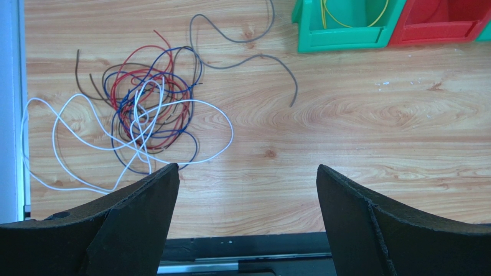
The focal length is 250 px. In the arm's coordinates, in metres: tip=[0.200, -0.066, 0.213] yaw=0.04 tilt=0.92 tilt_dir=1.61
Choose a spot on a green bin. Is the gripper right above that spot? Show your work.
Green bin: pixel (355, 12)
Spot straight below the gripper: (247, 159)
Offset right in the image ≈ 0.154 m
Offset up in the image ≈ 0.216 m
Image right, in the arm's axes = (cos(yaw), sin(yaw)) = (cos(0.04), sin(0.04)) = (0.999, 0.040)
Image up, in the arm's axes = (-sin(yaw), cos(yaw)) = (-0.040, 0.999)
Move = offset right · image right + offset up · image up = 0.154 · (0.999, 0.040) + 0.216 · (-0.040, 0.999) = (0.145, 0.222) m
Goal = tip + move = (0.200, -0.066) + (0.145, 0.222) = (0.345, 0.156) m
Distance to move = √(0.145² + 0.222²) = 0.265 m
Lined up (within 0.02 m)? 0.265 ≥ 0.02, so no
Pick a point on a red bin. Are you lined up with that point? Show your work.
Red bin: pixel (454, 12)
Spot straight below the gripper: (247, 159)
Offset right in the image ≈ 0.292 m
Offset up in the image ≈ 0.215 m
Image right, in the arm's axes = (cos(yaw), sin(yaw)) = (cos(0.04), sin(0.04)) = (0.999, 0.040)
Image up, in the arm's axes = (-sin(yaw), cos(yaw)) = (-0.040, 0.999)
Move = offset right · image right + offset up · image up = 0.292 · (0.999, 0.040) + 0.215 · (-0.040, 0.999) = (0.283, 0.226) m
Goal = tip + move = (0.200, -0.066) + (0.283, 0.226) = (0.483, 0.160) m
Distance to move = √(0.283² + 0.226²) = 0.362 m
Lined up (within 0.02 m)? 0.362 ≥ 0.02, so no
